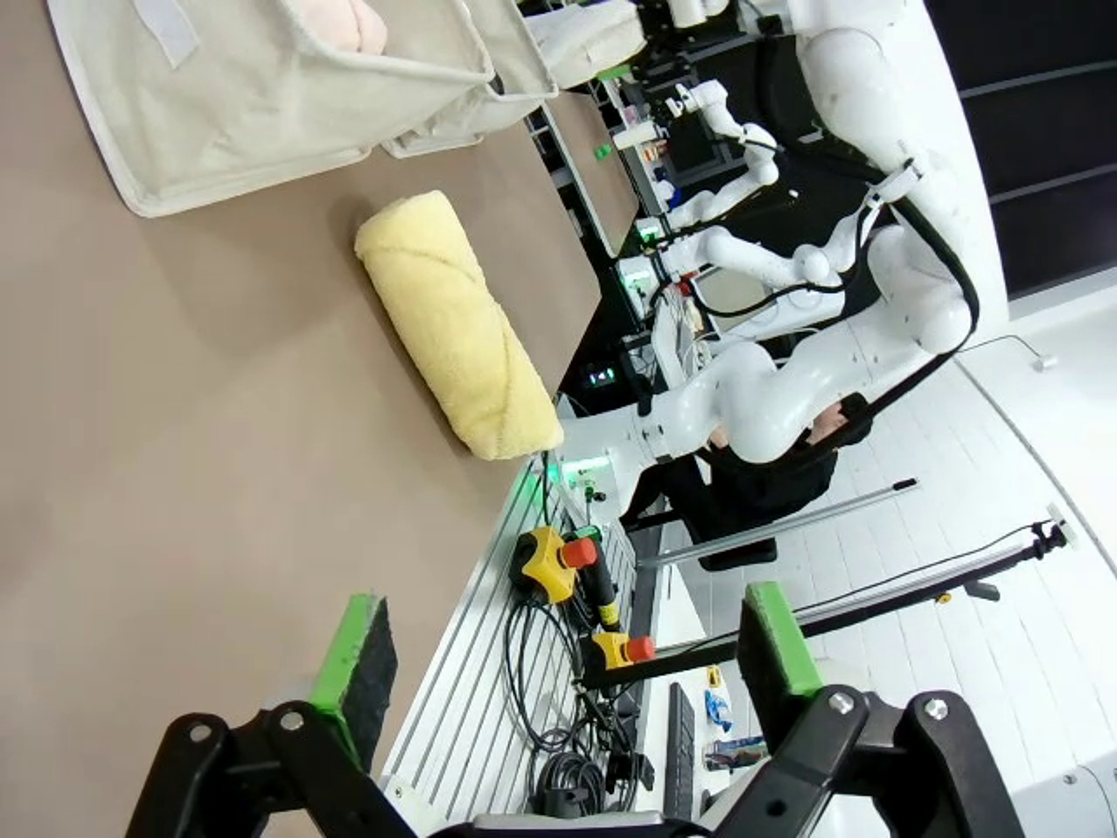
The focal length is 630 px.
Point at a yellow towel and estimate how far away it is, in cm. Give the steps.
Position in the image: (458, 323)
Edges: (391, 205), (520, 457)
Size in pixels = √((520 − 391)² + (457 − 205)²) = 283 px
Real size ≈ 21.4 cm
Distance = focal length × real size ÷ size in pixels = 630 × 21.4 ÷ 283 = 47.6 cm
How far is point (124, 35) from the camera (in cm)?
21.7
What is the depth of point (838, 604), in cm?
69.3
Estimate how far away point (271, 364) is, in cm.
33.6
